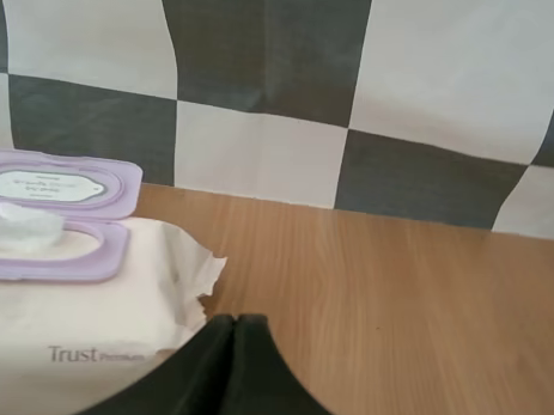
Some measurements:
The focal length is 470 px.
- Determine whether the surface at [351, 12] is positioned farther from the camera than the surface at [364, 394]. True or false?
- true
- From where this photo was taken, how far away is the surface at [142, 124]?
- Approximately 16.9 inches.
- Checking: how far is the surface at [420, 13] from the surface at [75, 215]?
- Roughly 10.6 inches.
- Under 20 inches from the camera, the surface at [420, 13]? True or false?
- true
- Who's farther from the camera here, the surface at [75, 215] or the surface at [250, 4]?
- That would be the surface at [250, 4].
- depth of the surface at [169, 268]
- Approximately 10.1 inches.
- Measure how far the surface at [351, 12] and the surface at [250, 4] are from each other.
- Just about 2.9 inches.
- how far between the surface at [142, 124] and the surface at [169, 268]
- They're about 8.4 inches apart.
